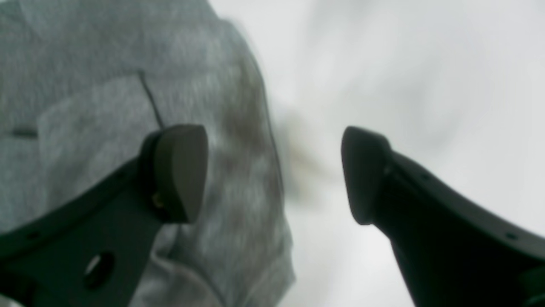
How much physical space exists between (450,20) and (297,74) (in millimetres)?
130

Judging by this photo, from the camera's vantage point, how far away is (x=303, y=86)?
184 millimetres

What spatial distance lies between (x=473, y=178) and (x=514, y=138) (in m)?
0.044

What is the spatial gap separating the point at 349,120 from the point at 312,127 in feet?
0.097

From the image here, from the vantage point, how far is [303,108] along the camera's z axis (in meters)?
0.185

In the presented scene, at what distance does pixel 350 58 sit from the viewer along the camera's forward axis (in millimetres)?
184

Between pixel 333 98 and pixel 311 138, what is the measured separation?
0.036 meters

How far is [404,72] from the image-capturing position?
0.184 meters

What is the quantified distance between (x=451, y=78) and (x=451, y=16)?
5.1 centimetres

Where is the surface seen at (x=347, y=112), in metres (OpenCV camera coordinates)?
(0.059, -0.033, 0.183)

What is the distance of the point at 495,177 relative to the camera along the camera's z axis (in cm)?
18.0

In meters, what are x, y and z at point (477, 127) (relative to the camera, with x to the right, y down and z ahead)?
(0.159, -0.021, 0.180)

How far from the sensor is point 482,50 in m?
0.182

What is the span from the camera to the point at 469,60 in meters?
0.182

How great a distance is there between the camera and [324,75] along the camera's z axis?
0.184 meters

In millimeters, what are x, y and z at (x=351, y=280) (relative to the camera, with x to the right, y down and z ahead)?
(63, 103, 189)

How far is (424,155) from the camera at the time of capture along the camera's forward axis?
18.3 cm

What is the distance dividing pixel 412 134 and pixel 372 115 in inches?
1.37
